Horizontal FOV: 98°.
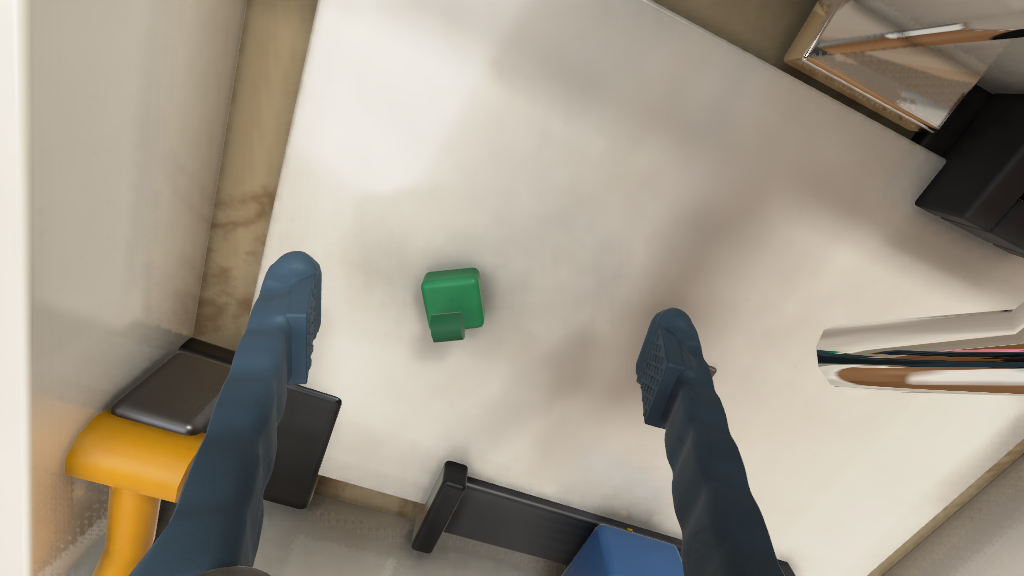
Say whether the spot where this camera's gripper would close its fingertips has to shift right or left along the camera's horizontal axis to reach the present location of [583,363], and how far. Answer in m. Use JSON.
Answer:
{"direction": "right", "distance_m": 0.046}

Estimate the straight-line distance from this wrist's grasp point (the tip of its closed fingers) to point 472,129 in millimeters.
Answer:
76

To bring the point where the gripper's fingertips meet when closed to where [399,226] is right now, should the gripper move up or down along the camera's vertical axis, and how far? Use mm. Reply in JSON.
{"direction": "up", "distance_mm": 38}

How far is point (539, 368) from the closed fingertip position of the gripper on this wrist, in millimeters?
67

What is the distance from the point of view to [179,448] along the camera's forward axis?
0.18m

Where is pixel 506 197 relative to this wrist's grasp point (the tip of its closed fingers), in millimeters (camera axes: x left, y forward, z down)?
(-7, 18, -50)

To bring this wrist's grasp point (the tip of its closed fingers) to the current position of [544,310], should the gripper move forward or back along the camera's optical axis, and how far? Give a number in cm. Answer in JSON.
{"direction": "forward", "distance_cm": 4.1}

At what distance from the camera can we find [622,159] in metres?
0.19

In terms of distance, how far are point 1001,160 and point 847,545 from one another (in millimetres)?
250

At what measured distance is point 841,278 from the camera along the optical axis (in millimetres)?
213

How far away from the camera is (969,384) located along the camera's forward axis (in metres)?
0.11

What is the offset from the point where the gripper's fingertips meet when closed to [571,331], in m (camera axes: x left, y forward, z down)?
(-0.038, 0.047, 0.010)

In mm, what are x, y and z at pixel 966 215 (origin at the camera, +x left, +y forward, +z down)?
(-179, 177, -29)

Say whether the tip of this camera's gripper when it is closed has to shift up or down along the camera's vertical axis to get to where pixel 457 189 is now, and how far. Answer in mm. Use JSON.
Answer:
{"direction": "up", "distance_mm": 53}

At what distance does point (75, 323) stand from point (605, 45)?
20.8 centimetres

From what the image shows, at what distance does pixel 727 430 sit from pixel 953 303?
19.0cm

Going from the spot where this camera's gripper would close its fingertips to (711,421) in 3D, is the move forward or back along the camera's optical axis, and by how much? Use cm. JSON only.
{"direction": "back", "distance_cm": 5.4}

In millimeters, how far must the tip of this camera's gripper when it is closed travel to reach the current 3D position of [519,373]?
67

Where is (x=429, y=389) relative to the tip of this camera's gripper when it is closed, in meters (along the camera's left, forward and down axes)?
(0.034, 0.059, 0.042)

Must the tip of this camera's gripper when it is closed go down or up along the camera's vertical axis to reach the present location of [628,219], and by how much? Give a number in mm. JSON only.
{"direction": "up", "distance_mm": 42}
